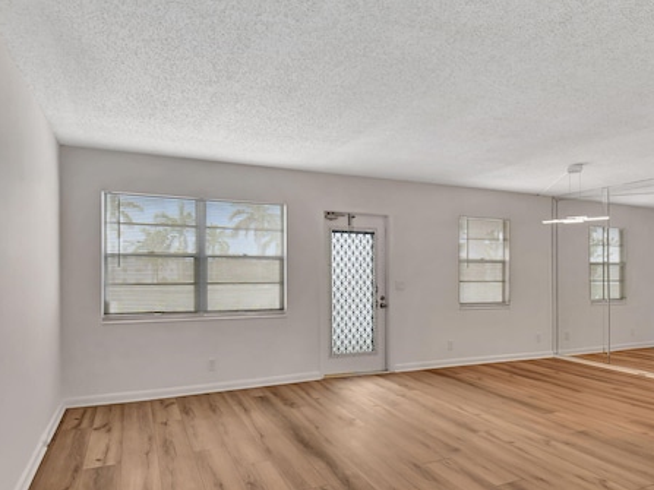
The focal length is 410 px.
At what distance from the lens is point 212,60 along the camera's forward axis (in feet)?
8.08

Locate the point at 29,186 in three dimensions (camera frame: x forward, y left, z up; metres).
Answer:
(2.76, 1.97, 0.38)

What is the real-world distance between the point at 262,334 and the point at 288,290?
60 centimetres

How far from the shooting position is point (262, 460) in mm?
2828

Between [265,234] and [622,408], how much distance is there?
4.14m

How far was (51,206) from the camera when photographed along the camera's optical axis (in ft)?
11.9

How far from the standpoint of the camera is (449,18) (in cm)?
204

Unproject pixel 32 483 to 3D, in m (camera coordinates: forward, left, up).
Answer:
(2.49, 1.83, -1.48)

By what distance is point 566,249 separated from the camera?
6622 millimetres

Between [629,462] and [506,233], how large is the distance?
4116 mm

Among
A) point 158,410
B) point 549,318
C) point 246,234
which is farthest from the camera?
point 549,318

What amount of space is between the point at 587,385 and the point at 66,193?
6133mm

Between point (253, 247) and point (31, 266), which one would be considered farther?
point (253, 247)

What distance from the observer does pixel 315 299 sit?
16.8 ft

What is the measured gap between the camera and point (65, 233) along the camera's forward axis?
409cm

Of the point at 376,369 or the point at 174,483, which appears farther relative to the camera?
the point at 376,369

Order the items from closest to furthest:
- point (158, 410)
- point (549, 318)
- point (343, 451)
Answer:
point (343, 451) → point (158, 410) → point (549, 318)

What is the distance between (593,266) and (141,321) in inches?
254

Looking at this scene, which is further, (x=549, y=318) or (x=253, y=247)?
(x=549, y=318)

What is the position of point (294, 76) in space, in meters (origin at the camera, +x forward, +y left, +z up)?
(2.66, 0.20, 1.05)

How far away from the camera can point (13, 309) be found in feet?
7.54

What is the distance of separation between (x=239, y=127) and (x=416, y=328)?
3626 millimetres

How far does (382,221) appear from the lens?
224 inches
